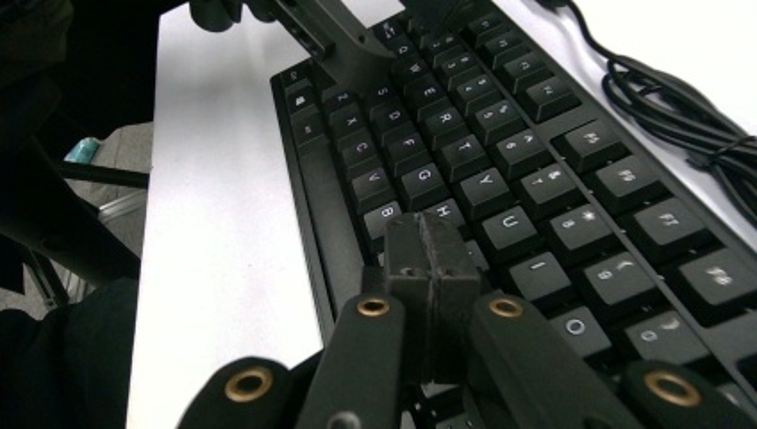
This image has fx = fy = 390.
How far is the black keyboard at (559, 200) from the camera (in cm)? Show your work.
Real span ≈ 17.4 cm
Edge pixels: (286, 145), (732, 235)
Span in pixels = √((732 - 286)² + (235 - 145)²) = 455 px
Distance from the camera = focal length × real span / span in pixels = 390 × 17.4 / 455 = 14.9 cm
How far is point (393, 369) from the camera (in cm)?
5.3
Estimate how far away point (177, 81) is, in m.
0.290
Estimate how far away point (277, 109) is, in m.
0.214
